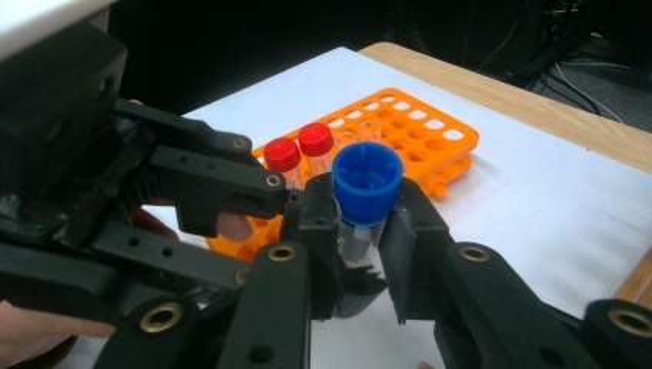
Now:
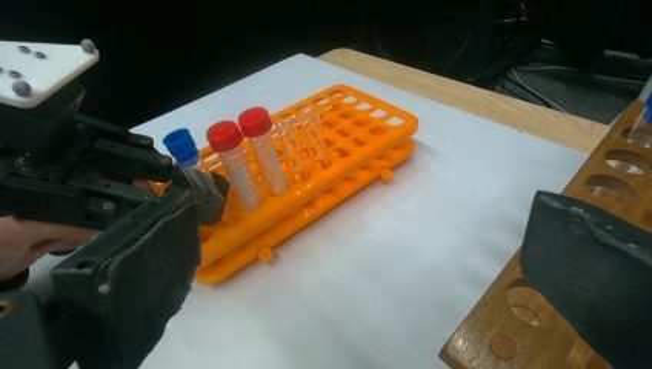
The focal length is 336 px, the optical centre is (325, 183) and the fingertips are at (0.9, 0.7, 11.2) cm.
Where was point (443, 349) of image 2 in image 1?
out of view
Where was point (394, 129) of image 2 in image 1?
[453, 144]
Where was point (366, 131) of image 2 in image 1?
[422, 144]
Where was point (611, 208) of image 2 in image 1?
out of view
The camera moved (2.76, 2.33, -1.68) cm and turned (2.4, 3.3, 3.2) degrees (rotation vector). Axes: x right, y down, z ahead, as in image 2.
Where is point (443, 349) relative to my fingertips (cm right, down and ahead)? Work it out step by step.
In image 1: out of view, so can't triangulate
Depth ≈ 13.4 cm
Right of the camera = (x - centre x) × depth / focal length = (443 - 325) × 13.4 / 336 = 4.7 cm
Down from the camera = (y - centre y) × depth / focal length = (349 - 183) × 13.4 / 336 = 6.6 cm
Offset = (right, down, depth) - fingertips = (4.7, 6.6, 13.4) - (0.9, 0.7, 11.2) = (3.8, 5.9, 2.2) cm
If I closed now, would that point be between the fingertips? no
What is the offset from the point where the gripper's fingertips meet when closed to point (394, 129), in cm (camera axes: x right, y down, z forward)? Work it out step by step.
In image 1: (453, 144)
Lens distortion: small
With the camera's turn undone = (453, 144) rotated by (-2.4, -3.3, -3.2) degrees = (429, 152)
Shift in x = 429 - 394 = 35 px
Pixels from centre = 429 - 325 = 104 px
Depth = (focal length × move right - pixels from centre × move ahead) / shift = (336 × 2.76 - 104 × (-1.68)) / 35 = (927.36 - (-174.72)) / 35 = 1102.08 / 35 = 31.5 cm
Right of the camera = (x - centre x) × depth / focal length = (394 - 325) × 31.5 / 336 = 6.5 cm
Down from the camera = (y - centre y) × depth / focal length = (129 - 183) × 31.5 / 336 = -5.1 cm
Offset = (right, down, depth) - fingertips = (6.5, -5.1, 31.5) - (0.9, 0.7, 11.2) = (5.6, -5.8, 20.3) cm
If I closed now, would that point be between the fingertips? no
